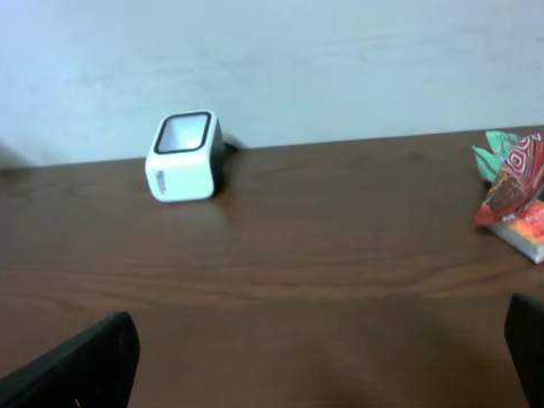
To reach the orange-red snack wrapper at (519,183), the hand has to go right.
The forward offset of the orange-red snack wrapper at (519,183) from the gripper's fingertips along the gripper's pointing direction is twenty-six centimetres.
